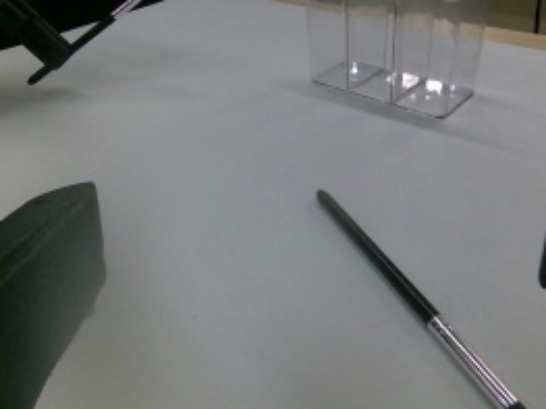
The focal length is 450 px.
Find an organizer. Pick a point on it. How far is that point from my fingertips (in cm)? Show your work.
Where the fingertips would meet: pixel (315, 193), depth ≈ 11.2 cm
Organizer: pixel (397, 1), depth ≈ 30.3 cm
Forward = object depth - fingertip depth = 30.3 - 11.2 = 19.1 cm
Right of the fingertips ≈ 7.1 cm
Down from the fingertips ≈ -11.8 cm
Straight-line distance = sqrt(forward^2 + right^2 + down^2) = sqrt(19.1^2 + 7.1^2 + (-11.8)^2) = 23.5 cm
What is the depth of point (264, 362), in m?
0.182
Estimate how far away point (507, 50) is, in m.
0.419
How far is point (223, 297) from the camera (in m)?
0.211
